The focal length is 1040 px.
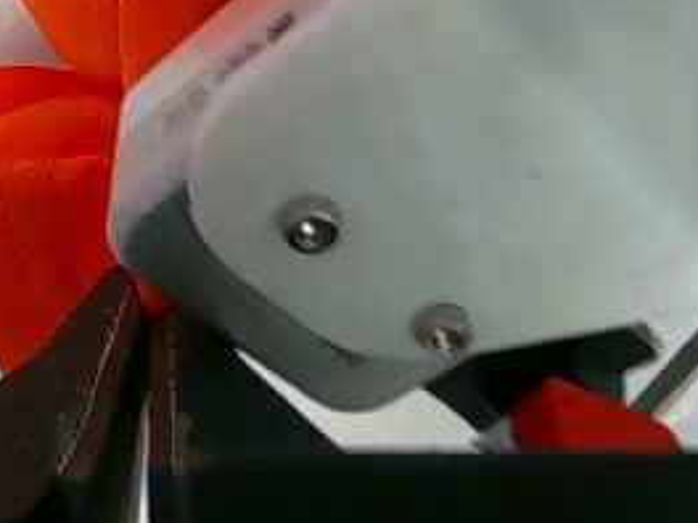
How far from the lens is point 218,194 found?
103 mm

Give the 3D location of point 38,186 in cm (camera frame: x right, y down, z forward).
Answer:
(-5.2, -1.3, 16.8)

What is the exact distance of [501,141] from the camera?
9.7cm

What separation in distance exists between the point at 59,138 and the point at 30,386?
0.560ft

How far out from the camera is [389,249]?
0.105 m

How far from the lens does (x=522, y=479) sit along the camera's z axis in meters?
0.037

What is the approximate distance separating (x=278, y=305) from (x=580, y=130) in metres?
0.035

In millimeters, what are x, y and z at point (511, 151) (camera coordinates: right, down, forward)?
(15, -10, 98)

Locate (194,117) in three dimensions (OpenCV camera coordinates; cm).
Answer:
(-1.7, -1.6, 11.0)

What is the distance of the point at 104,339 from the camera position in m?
0.113

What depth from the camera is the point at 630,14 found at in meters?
0.110

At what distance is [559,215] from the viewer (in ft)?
0.333

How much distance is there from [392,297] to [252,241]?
0.051 ft

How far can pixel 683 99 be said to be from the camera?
0.367 feet

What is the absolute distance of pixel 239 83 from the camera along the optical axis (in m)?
0.097

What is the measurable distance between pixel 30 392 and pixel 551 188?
0.171ft

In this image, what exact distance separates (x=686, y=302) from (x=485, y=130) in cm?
2.7
